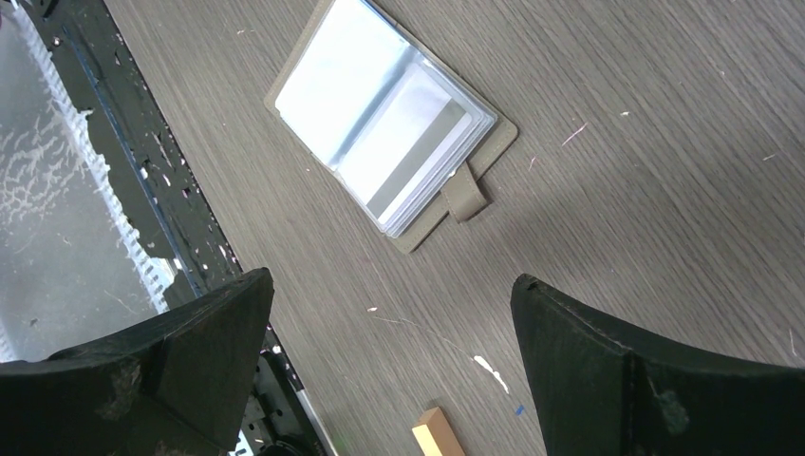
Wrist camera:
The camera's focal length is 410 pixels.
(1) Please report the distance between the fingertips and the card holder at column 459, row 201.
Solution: 10.4 centimeters
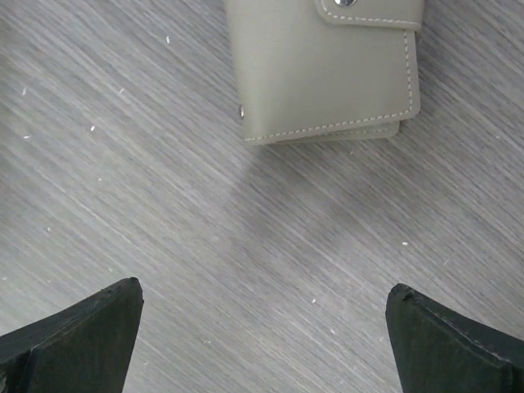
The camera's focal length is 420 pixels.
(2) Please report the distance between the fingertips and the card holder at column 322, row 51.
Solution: 10.4 centimeters
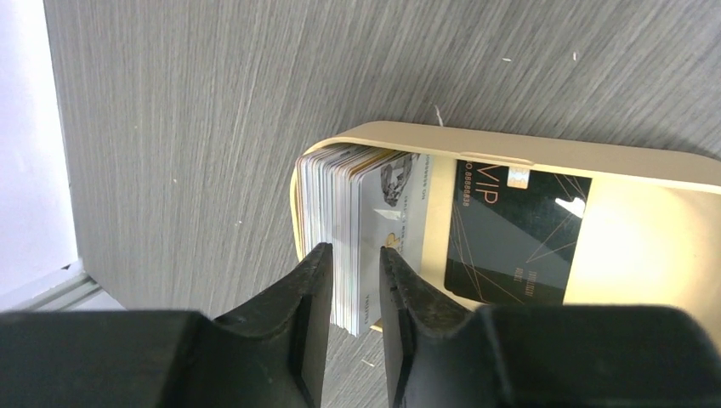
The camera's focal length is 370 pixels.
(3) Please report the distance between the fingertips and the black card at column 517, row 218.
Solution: 7.9 centimeters
